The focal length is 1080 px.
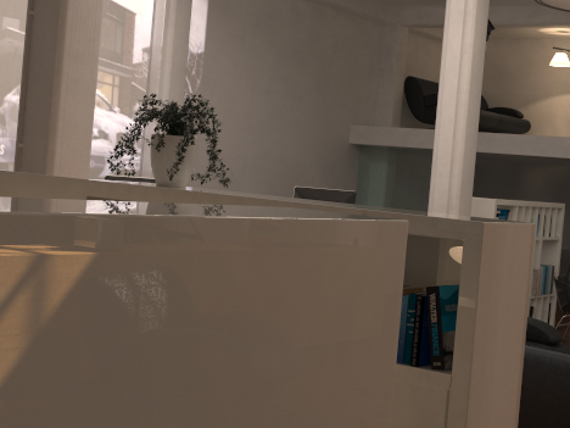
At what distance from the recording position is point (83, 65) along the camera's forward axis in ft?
25.5

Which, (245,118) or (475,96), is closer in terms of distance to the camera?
(475,96)

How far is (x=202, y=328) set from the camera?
2993 mm

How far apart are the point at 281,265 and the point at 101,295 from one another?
75 cm

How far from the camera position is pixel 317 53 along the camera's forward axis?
19076 mm

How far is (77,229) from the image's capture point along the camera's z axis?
258 cm

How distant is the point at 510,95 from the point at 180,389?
21403mm

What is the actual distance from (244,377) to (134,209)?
1.95ft

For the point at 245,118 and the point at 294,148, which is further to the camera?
the point at 294,148

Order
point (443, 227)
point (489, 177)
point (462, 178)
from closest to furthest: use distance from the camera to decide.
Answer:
point (443, 227) < point (462, 178) < point (489, 177)

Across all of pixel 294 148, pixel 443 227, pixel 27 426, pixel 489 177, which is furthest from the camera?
pixel 489 177

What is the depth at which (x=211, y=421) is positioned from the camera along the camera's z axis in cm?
306

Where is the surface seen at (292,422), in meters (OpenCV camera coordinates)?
(0.03, 0.65, 3.40)

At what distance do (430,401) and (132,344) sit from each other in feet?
6.74

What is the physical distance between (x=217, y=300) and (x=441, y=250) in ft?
7.14

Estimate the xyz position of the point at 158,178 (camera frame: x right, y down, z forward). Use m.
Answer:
(-0.66, -0.19, 5.71)

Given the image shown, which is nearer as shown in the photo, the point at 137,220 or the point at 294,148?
the point at 137,220

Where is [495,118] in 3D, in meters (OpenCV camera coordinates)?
(4.20, -1.90, 21.38)

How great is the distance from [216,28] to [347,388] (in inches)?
538

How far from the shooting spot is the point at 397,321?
3878 millimetres

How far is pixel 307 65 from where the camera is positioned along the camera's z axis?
1886 centimetres

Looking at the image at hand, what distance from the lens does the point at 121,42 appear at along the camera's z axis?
1517cm

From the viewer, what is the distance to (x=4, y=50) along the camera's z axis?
13.6 meters
